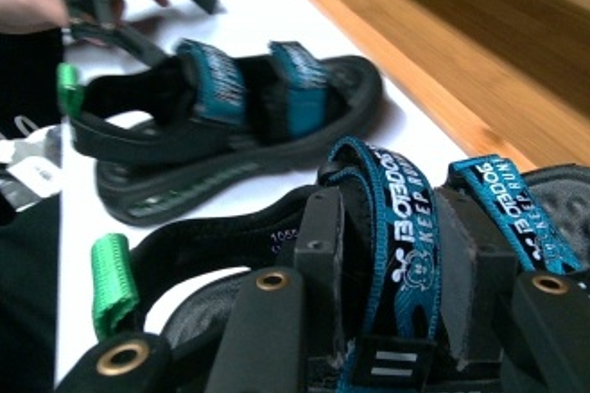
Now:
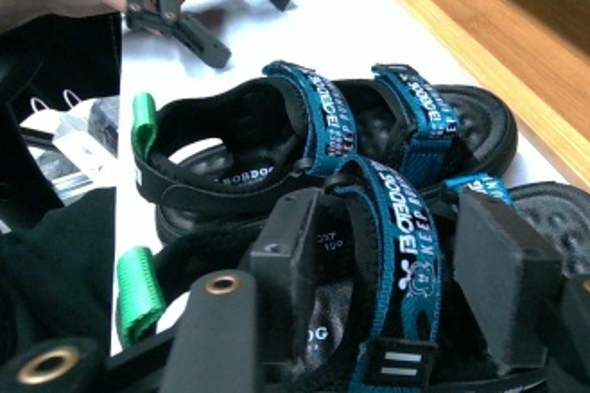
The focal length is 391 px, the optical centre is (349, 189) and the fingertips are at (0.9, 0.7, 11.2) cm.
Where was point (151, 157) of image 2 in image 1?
[82, 115]
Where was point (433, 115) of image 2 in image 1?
[303, 70]
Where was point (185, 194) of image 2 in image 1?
[112, 144]
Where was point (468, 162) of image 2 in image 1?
[346, 109]
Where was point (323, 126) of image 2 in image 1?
[209, 78]
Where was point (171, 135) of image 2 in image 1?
[101, 102]
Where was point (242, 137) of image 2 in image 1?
[168, 109]
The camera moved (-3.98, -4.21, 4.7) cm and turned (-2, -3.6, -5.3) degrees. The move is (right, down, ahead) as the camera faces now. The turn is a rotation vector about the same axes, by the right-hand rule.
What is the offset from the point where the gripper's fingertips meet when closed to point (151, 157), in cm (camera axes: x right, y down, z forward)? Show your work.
Same point in image 1: (82, 115)
Lens distortion: small
With the camera's turn undone = (82, 115) rotated by (2, 3.6, 5.3) degrees = (123, 81)
Shift in y = 81 − 157 = -76 px
Pixels from centre = 81 − 189 = -108 px
Depth = (focal length × move down − pixels from centre × move ahead) ÷ shift = (391 × (-4.21) − (-108) × 4.7) ÷ (-76) = (-1646.11 − (-507.6)) ÷ (-76) = -1138.51 ÷ (-76) = 15.0 cm
Right of the camera = (x − centre x) × depth ÷ focal length = (151 − 349) × 15.0 ÷ 391 = -7.6 cm
Down from the camera = (y − centre y) × depth ÷ focal length = (157 − 189) × 15.0 ÷ 391 = -1.2 cm
Offset = (right, down, depth) − fingertips = (-7.6, -1.2, 15.0) − (0.9, 0.7, 11.2) = (-8.5, -1.9, 3.8) cm
Between the fingers? no
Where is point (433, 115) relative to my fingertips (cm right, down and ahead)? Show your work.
Same point in image 1: (303, 70)
Lens distortion: small
With the camera's turn undone = (303, 70) rotated by (2, 3.6, 5.3) degrees = (339, 53)
Shift in x = 339 − 433 = -94 px
Pixels from centre = 339 − 349 = -10 px
Depth = (focal length × move right − pixels from centre × move ahead) ÷ shift = (391 × (-3.98) − (-10) × 4.7) ÷ (-94) = (-1556.18 − (-47)) ÷ (-94) = -1509.18 ÷ (-94) = 16.1 cm
Right of the camera = (x − centre x) × depth ÷ focal length = (433 − 349) × 16.1 ÷ 391 = 3.5 cm
Down from the camera = (y − centre y) × depth ÷ focal length = (115 − 189) × 16.1 ÷ 391 = -3.0 cm
Offset = (right, down, depth) − fingertips = (3.5, -3.0, 16.1) − (0.9, 0.7, 11.2) = (2.6, -3.7, 4.9) cm
Between the fingers? no
